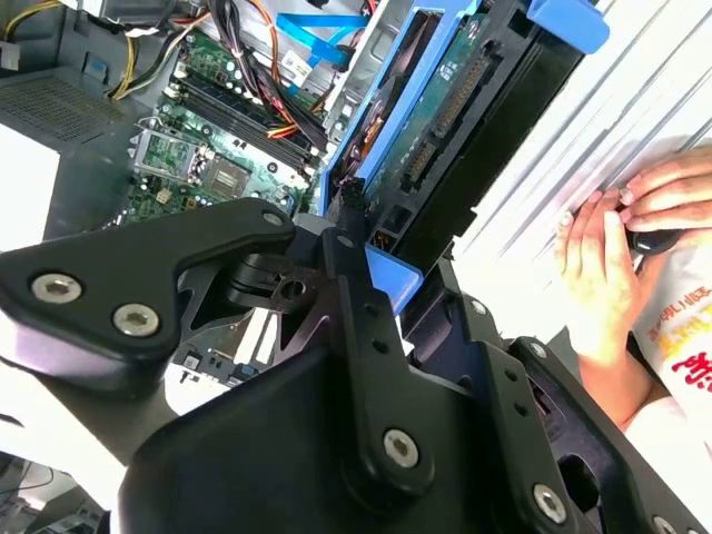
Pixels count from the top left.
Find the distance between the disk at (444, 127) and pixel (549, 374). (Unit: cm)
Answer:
about 6.8 centimetres
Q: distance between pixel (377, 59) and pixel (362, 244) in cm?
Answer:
about 20.4 centimetres
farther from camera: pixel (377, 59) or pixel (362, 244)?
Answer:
pixel (377, 59)
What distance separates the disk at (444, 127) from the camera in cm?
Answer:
about 11.7 centimetres
